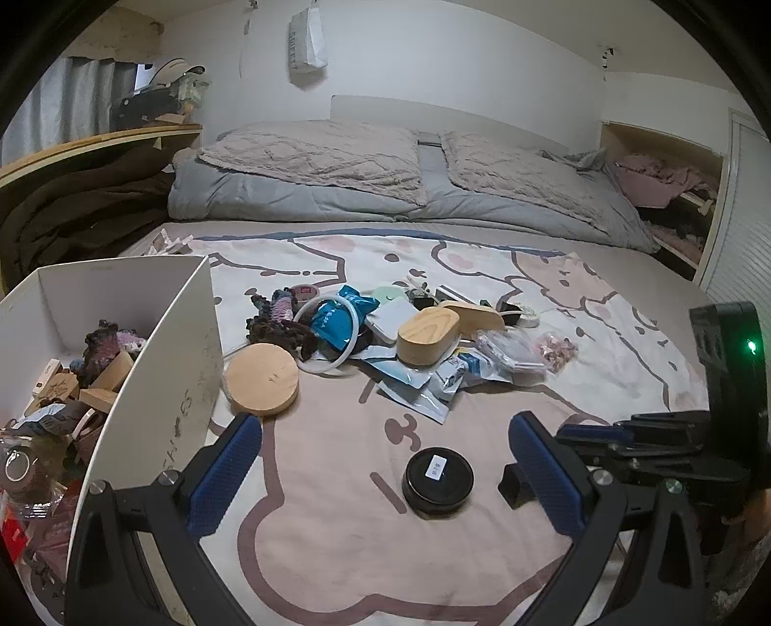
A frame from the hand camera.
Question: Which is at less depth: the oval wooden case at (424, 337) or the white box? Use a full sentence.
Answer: Between the oval wooden case at (424, 337) and the white box, the lens is nearest to the white box.

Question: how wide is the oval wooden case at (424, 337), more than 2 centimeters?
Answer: Yes

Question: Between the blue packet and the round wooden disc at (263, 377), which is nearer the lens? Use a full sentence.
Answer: Of the round wooden disc at (263, 377) and the blue packet, the lower depth value goes to the round wooden disc.

